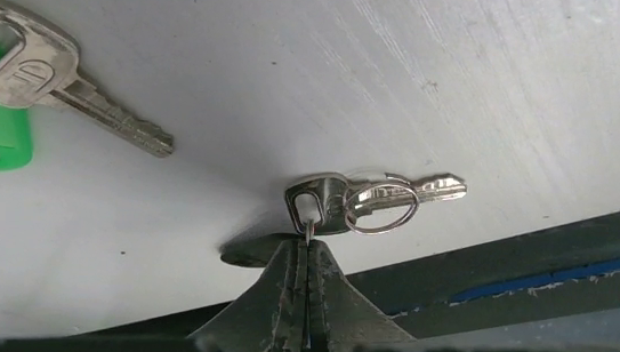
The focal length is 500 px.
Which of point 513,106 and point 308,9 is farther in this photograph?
point 513,106

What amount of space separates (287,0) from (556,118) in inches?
2.95

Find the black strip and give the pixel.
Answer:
[565,253]

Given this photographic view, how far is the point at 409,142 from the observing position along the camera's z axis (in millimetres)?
131

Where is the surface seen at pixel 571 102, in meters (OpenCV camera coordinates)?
(0.063, -0.018, 0.118)

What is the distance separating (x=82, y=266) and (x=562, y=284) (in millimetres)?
213

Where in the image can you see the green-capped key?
[29,64]

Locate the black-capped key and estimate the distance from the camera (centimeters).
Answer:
(371,196), 15.2 centimeters

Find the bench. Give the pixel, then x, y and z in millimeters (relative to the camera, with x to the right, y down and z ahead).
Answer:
(508, 24), at (39, -30, 98)

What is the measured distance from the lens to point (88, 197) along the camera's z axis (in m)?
0.15

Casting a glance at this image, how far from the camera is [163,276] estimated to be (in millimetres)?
212

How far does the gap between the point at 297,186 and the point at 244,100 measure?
0.04 m

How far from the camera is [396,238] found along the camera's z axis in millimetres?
183

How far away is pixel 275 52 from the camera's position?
0.341ft

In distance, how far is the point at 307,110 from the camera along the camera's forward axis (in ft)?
0.39

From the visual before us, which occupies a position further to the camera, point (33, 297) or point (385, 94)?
point (33, 297)

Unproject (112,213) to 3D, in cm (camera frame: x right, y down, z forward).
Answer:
(-6.5, 1.2, 16.4)

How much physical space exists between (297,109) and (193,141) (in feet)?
0.10

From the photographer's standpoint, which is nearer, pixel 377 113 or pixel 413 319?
pixel 377 113

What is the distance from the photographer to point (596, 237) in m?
0.19

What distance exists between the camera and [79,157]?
0.14 metres
